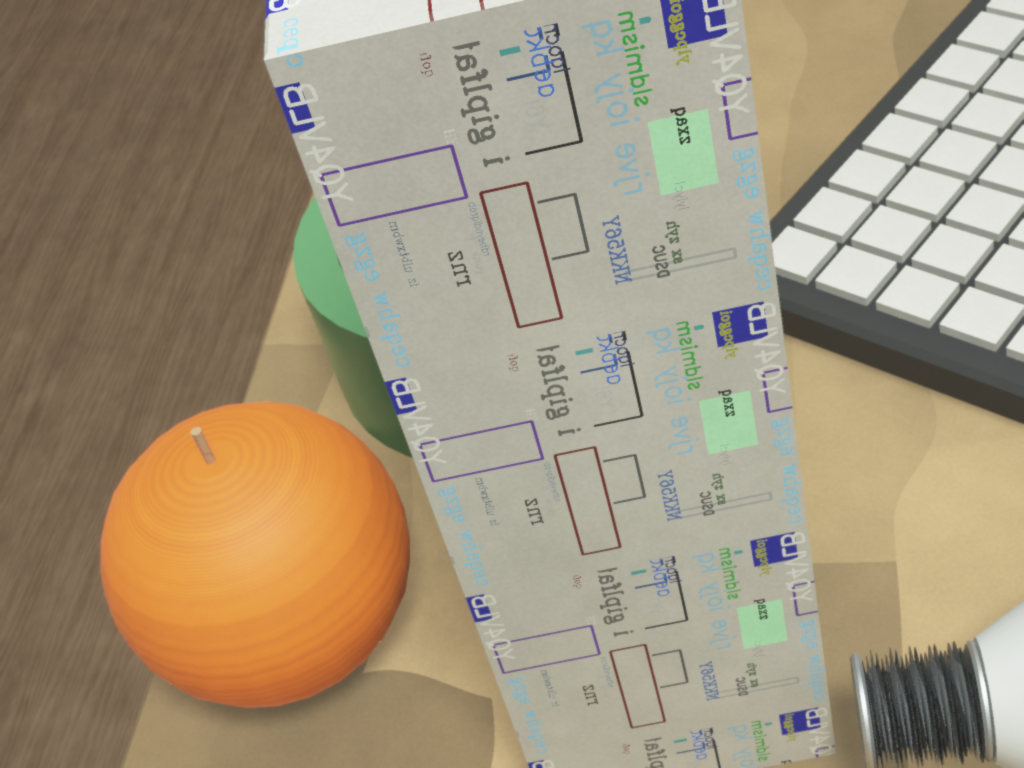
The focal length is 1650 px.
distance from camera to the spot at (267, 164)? roughly 206.2 centimetres
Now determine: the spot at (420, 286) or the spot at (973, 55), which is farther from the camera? the spot at (973, 55)
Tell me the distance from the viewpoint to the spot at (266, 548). roughly 36.8 centimetres
